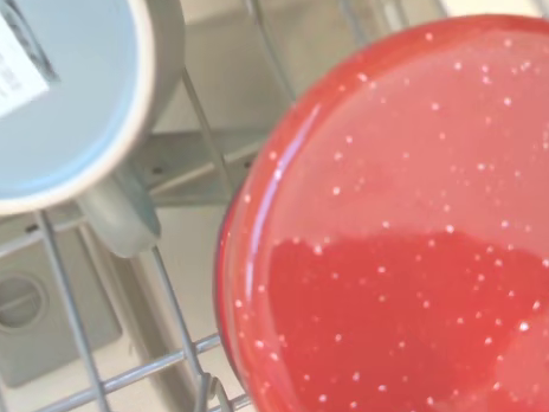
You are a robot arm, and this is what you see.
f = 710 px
Along the camera's viewing axis, the grey mug at (23, 52) is 165 mm out.
From the viewpoint of this photo, the spot at (121, 70) is 166 mm away.
The image puts the spot at (111, 168) at a depth of 171 mm.
